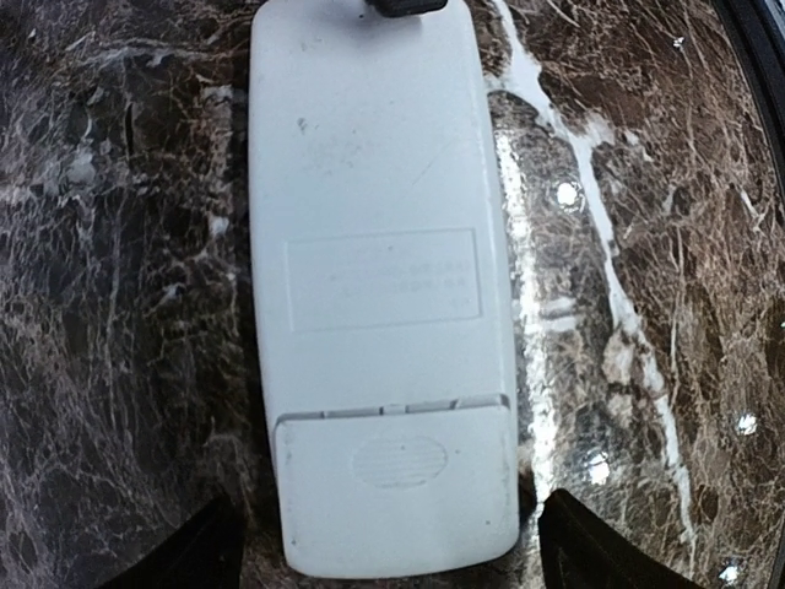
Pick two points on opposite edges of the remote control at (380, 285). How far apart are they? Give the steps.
Physical span ≈ 5.2 cm
Edges: (253, 293), (509, 277)
Apparent span = √((509 - 253)² + (293 - 277)²) = 256 px
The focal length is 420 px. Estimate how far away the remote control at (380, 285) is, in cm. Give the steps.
Depth = focal length × physical span / apparent span = 420 × 5.2 / 256 = 8.5 cm
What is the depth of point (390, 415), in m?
0.081
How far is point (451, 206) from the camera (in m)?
0.083
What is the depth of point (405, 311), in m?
0.082
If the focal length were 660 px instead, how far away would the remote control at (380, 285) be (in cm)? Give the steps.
Depth = focal length × physical span / apparent span = 660 × 5.2 / 256 = 13.4 cm
